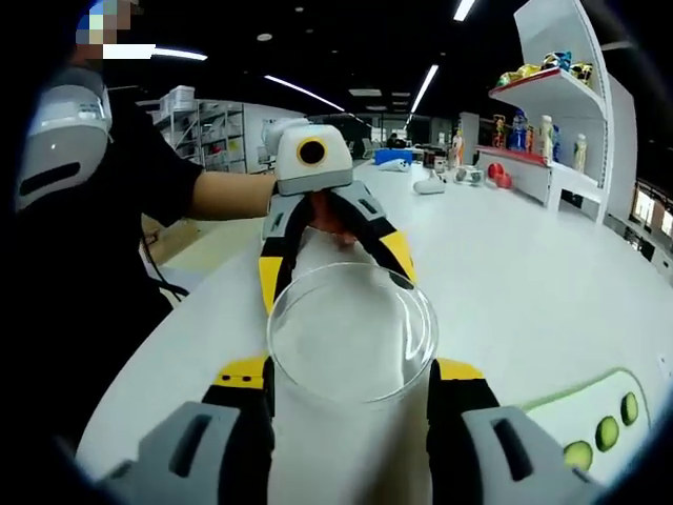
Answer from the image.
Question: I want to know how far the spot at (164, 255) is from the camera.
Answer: about 196.6 cm

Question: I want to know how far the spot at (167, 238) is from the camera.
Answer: about 204.9 cm

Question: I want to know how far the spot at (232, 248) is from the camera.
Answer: about 204.9 cm

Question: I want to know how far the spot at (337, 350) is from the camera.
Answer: about 12.7 cm

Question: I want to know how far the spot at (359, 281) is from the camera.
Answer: about 16.3 cm

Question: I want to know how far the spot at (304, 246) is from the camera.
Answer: about 27.7 cm

